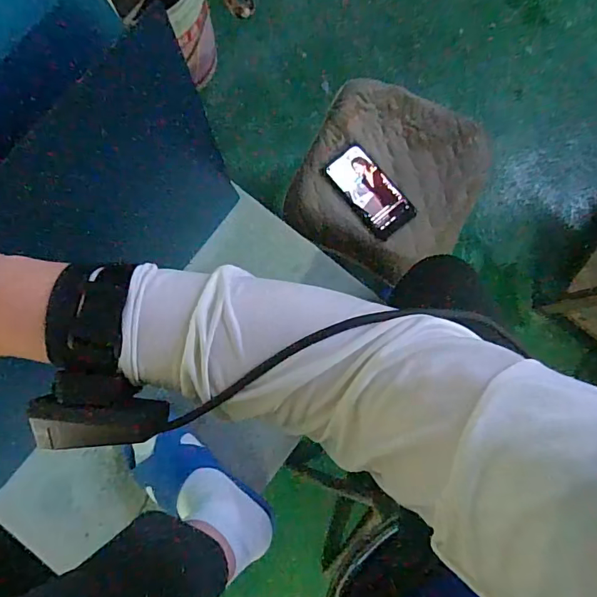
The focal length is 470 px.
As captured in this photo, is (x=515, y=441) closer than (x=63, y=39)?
Yes

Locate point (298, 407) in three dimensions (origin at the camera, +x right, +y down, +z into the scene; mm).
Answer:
(0, 59, 253)

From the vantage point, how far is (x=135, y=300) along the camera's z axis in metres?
0.25

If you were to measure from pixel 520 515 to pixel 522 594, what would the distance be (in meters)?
0.03

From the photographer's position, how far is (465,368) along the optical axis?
214 millimetres

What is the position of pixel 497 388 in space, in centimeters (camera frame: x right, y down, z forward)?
(8.3, 3.8, 19.5)

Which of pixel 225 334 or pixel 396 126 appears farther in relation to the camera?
pixel 396 126

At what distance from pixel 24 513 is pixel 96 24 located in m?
0.64

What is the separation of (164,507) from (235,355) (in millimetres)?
503

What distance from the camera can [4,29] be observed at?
15.11 inches

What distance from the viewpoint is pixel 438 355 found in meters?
0.23

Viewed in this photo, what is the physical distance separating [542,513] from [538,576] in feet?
0.07

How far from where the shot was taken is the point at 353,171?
2.633ft

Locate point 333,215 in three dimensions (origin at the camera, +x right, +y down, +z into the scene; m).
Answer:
(0.061, -0.143, 0.806)

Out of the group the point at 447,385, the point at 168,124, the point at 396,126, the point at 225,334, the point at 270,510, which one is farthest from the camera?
the point at 396,126

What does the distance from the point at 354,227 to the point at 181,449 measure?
445 mm

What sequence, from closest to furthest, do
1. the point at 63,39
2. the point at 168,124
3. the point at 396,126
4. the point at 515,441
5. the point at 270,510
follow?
1. the point at 515,441
2. the point at 63,39
3. the point at 168,124
4. the point at 270,510
5. the point at 396,126

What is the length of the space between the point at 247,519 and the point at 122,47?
0.56 metres

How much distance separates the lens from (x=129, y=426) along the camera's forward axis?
274mm

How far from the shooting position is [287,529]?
0.64 meters

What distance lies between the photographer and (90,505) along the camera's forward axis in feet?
2.22

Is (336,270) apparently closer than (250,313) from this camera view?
No

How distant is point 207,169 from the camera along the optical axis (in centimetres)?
65.9
